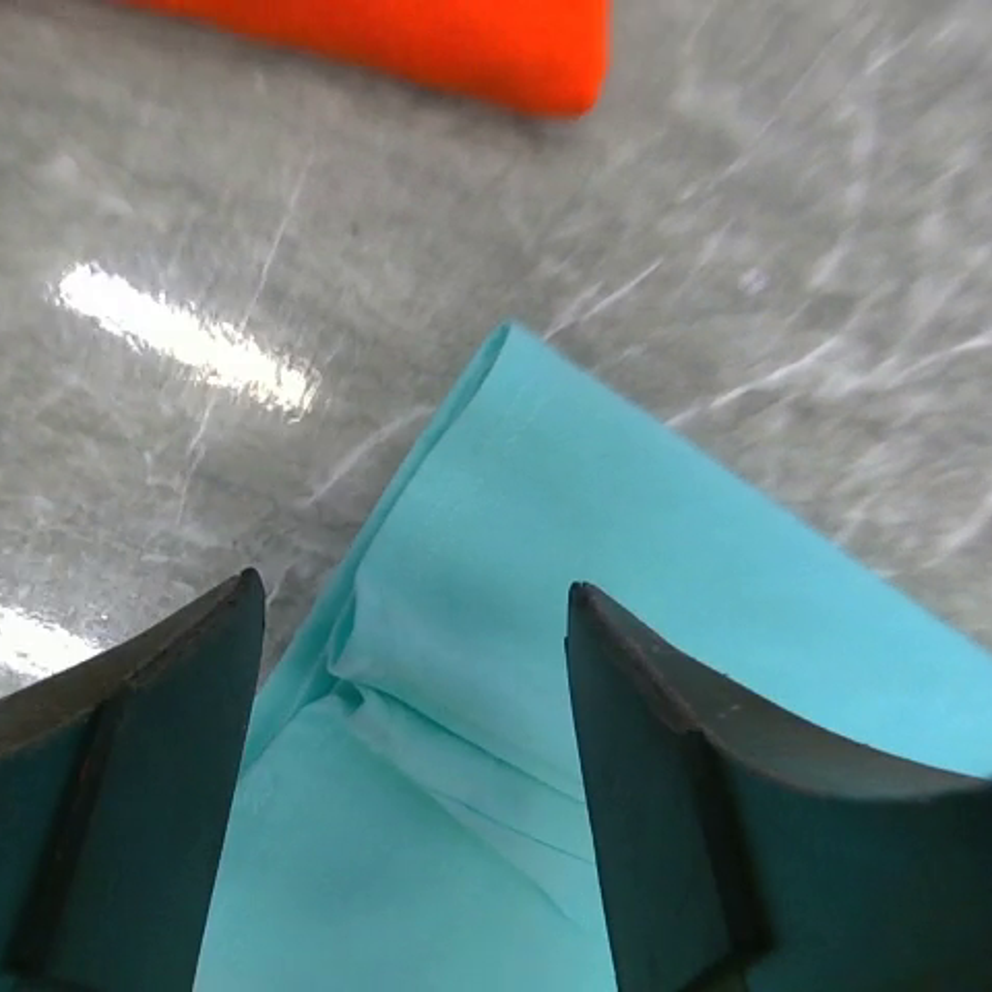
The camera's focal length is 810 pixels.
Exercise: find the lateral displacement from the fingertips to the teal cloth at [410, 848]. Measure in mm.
5 millimeters left
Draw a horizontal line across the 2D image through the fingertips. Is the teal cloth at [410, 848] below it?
yes
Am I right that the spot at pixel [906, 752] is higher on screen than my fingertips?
no
